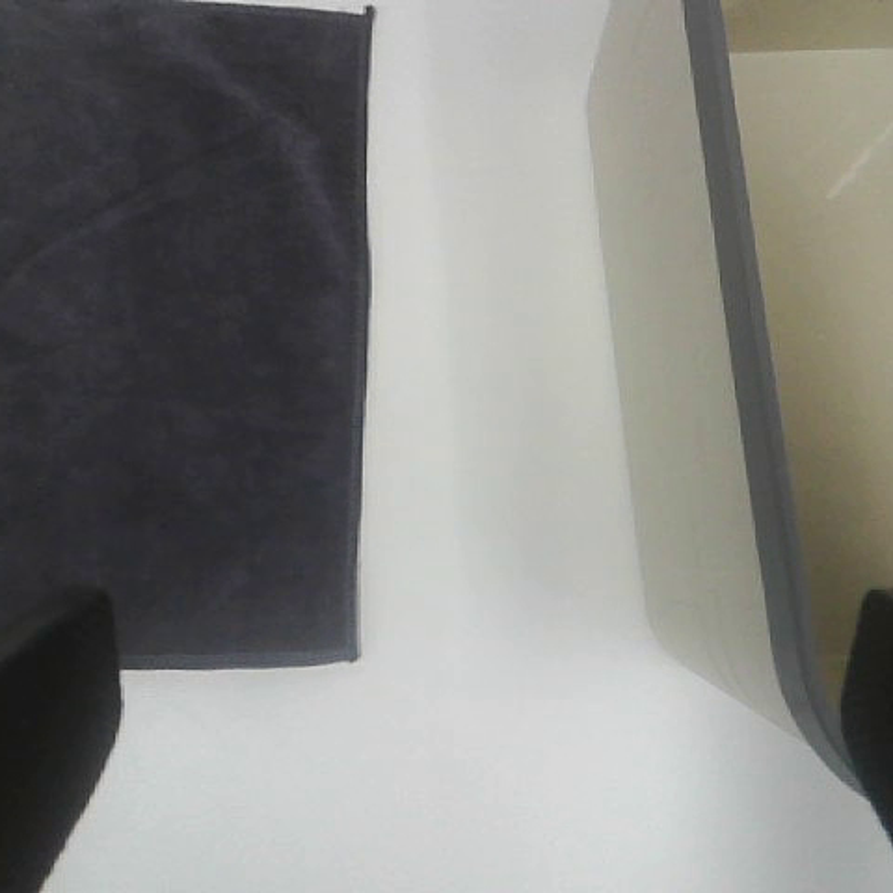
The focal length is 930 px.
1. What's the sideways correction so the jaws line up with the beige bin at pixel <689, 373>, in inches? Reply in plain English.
With respect to the gripper tips, the lateral displacement of the beige bin at pixel <689, 373> is 3 in to the right.
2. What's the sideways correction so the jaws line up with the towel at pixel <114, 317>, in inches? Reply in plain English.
With respect to the gripper tips, the lateral displacement of the towel at pixel <114, 317> is 7 in to the left.
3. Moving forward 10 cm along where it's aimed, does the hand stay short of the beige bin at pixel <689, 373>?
Yes.
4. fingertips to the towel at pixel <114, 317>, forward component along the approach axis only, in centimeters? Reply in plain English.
The approach-axis offset between the TCP and the towel at pixel <114, 317> is 35 cm.
